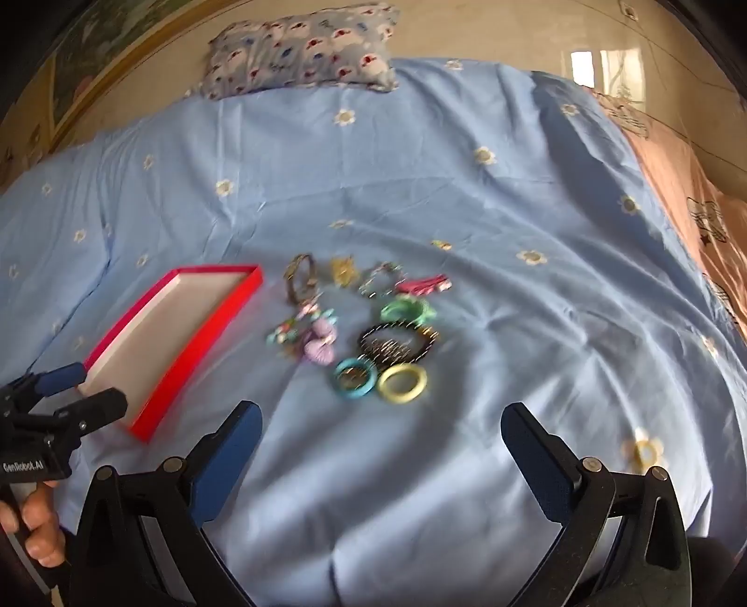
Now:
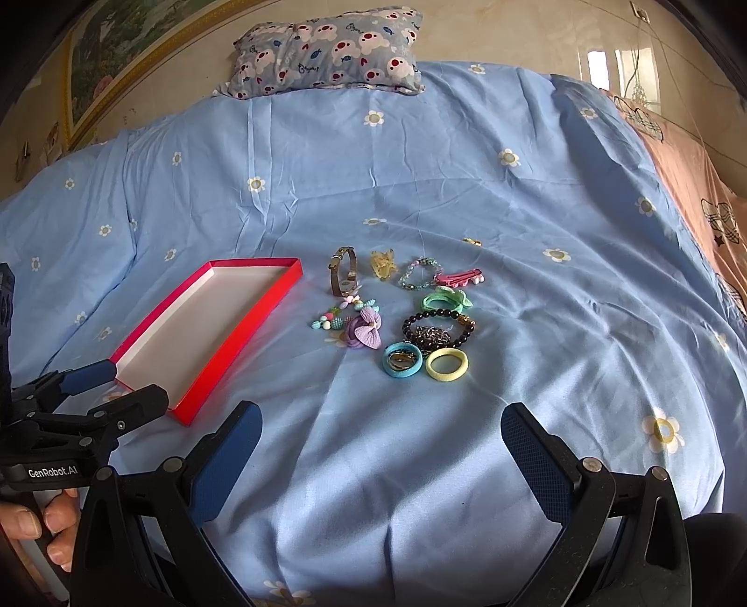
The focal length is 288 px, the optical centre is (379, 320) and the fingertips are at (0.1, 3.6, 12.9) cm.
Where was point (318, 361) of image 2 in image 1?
[268, 378]
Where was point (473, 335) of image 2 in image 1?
[434, 348]
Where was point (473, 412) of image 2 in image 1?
[426, 438]
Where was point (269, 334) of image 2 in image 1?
[225, 346]
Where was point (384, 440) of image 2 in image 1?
[329, 467]
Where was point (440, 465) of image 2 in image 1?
[388, 497]
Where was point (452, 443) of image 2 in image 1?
[402, 473]
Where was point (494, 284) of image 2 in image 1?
[461, 291]
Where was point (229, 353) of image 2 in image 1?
[185, 367]
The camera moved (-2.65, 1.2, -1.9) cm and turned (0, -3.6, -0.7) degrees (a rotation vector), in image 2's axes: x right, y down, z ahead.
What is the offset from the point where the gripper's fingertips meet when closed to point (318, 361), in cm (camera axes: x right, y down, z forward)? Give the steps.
Match in image 1: (268, 378)
Lens distortion: too large to triangulate
Depth by eye ≈ 26.8 cm
Right of the camera ≈ -5.9 cm
Down from the camera ≈ 4.0 cm
Offset = (right, down, depth) − fingertips = (-5.9, 4.0, 26.8) − (0.1, 3.6, 12.9) = (-6.0, 0.4, 13.9) cm
Is that point where the fingertips would close? no
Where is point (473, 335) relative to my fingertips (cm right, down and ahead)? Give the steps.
Match in image 1: (434, 348)
Lens distortion: too large to triangulate
Depth by eye ≈ 26.9 cm
Right of the camera ≈ 9.1 cm
Down from the camera ≈ 1.5 cm
Offset = (right, down, depth) − fingertips = (9.1, 1.5, 26.9) − (0.1, 3.6, 12.9) = (9.0, -2.1, 14.0) cm
Is that point where the fingertips would close? no
